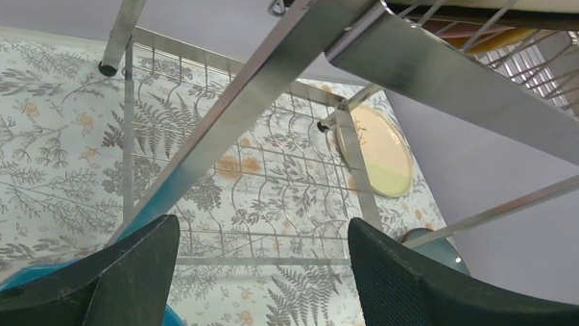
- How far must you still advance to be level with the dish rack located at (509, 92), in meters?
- 0.067m.
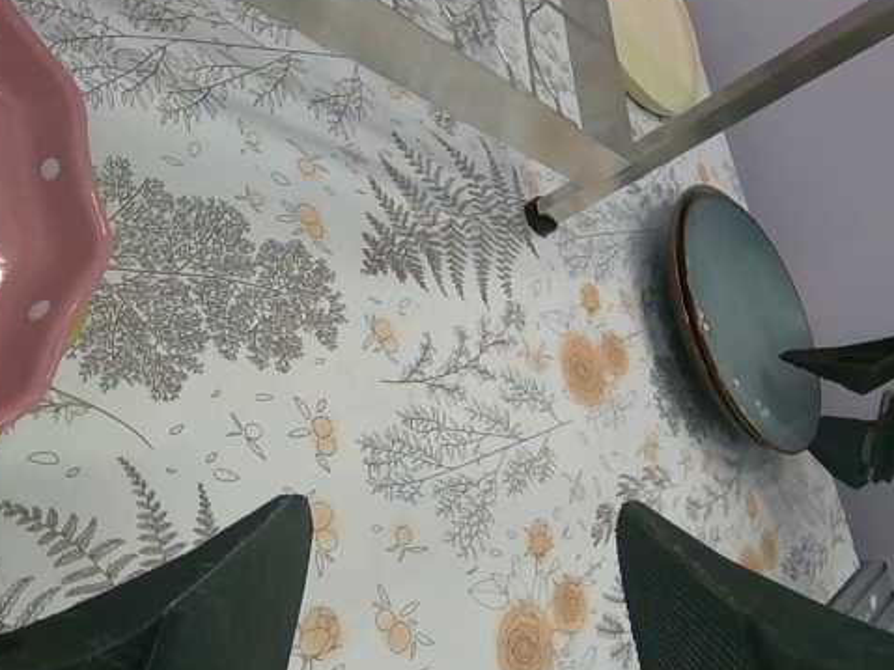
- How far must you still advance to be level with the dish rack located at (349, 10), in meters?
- 0.207m.
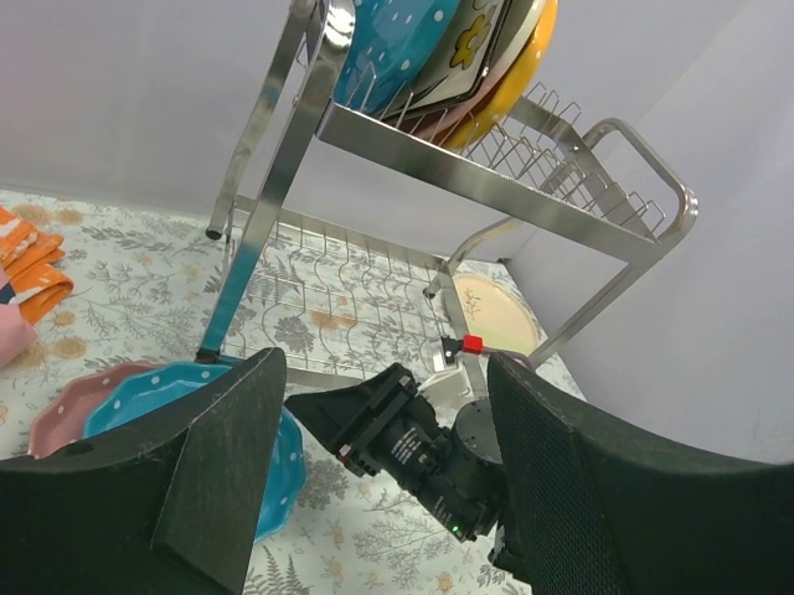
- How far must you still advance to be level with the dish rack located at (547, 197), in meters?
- 0.249m.
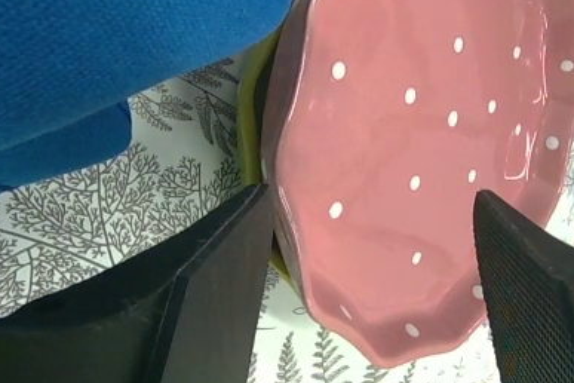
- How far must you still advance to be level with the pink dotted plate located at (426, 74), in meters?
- 0.080m.
